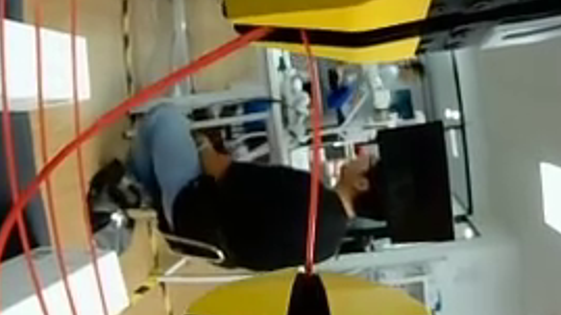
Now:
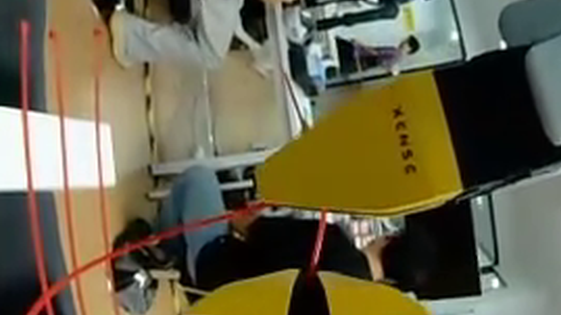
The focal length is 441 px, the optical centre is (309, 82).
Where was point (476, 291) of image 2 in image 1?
[449, 237]
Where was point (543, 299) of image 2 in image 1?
[516, 251]
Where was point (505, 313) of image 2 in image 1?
[478, 263]
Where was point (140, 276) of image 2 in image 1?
[117, 216]
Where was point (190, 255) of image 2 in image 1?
[166, 200]
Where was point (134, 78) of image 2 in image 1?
[112, 16]
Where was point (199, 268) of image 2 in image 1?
[176, 213]
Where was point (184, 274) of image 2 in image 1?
[161, 217]
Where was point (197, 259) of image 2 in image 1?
[173, 205]
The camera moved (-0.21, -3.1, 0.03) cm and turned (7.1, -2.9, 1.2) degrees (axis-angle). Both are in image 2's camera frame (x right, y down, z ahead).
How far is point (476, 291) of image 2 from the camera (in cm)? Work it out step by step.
In image 1: (449, 237)
Lens distortion: too large to triangulate
Depth by eye ~ 187.8 cm
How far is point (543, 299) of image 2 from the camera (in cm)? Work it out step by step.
In image 1: (516, 251)
Lens distortion: too large to triangulate
Depth by eye ~ 396.7 cm
